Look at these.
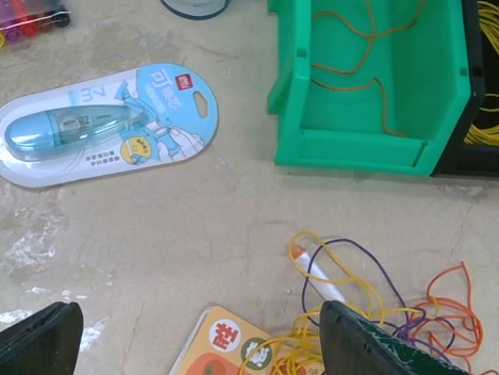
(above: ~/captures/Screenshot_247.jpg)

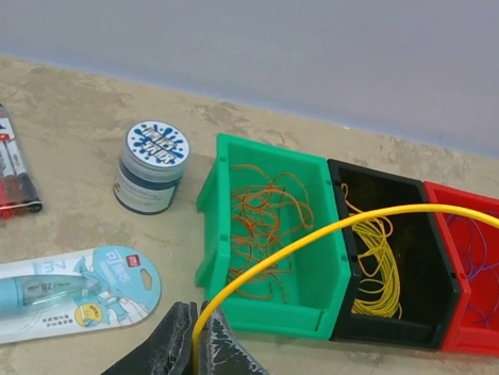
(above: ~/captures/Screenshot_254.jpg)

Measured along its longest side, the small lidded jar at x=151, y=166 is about ninety-one millimetres.
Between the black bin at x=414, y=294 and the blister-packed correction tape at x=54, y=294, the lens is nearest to the blister-packed correction tape.
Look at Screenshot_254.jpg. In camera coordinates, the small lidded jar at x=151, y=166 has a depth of four hundred eleven millimetres.
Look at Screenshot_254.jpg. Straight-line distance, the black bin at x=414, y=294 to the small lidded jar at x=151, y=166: three hundred three millimetres.
